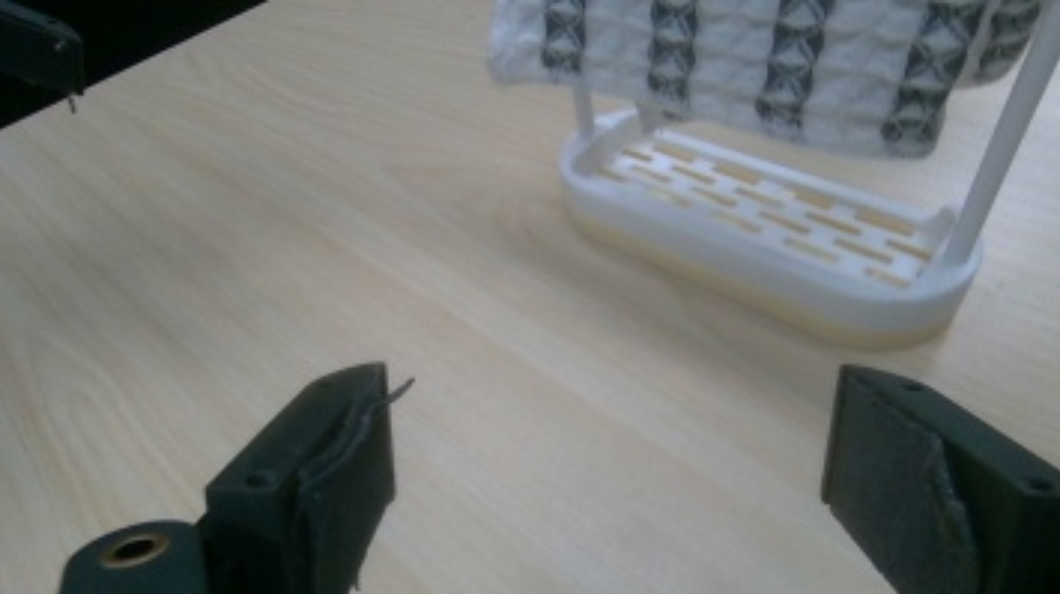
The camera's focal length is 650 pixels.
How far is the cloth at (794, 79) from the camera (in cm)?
18.7
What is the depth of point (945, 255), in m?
0.21
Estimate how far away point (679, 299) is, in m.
0.25
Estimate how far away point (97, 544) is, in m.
0.06
